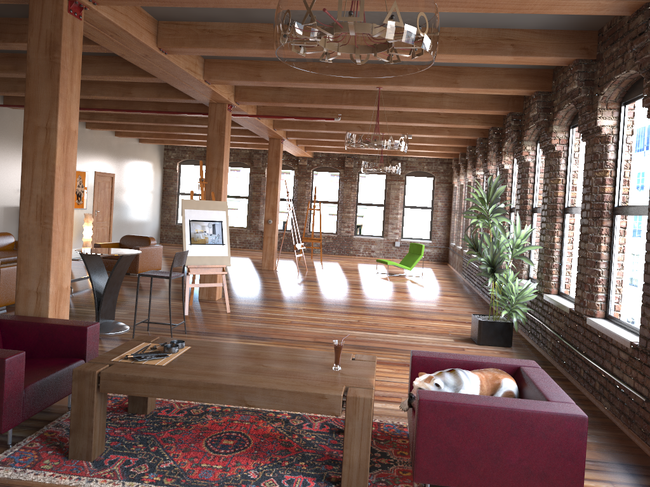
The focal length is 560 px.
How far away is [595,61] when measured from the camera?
210 inches

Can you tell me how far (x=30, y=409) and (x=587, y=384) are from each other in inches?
179

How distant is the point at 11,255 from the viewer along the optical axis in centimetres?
976

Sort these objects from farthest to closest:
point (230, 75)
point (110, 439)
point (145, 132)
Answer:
point (145, 132) → point (230, 75) → point (110, 439)

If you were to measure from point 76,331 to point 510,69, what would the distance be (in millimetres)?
5553

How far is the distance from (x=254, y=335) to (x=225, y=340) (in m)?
0.45

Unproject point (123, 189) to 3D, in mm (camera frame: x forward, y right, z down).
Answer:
(15780, -5656, -776)

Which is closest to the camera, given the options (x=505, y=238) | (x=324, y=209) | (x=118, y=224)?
(x=505, y=238)

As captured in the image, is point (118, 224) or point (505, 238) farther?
point (118, 224)

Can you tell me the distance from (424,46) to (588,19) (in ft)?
10.9

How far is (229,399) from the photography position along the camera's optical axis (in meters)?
3.17

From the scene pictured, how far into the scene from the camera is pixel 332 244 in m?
17.9

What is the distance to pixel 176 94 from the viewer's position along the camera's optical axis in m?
8.82

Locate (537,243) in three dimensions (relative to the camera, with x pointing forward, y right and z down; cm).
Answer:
(778, 295, 36)

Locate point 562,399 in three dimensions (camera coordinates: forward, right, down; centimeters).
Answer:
(310, 131, 100)

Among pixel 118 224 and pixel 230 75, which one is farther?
pixel 118 224

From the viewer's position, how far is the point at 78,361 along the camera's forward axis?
159 inches

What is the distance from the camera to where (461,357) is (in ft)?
12.7

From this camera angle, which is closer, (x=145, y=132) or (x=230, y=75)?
(x=230, y=75)

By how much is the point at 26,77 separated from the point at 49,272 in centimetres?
154

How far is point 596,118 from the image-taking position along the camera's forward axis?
5.24 m

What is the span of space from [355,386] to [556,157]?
4.65 metres

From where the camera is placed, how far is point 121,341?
19.8 feet
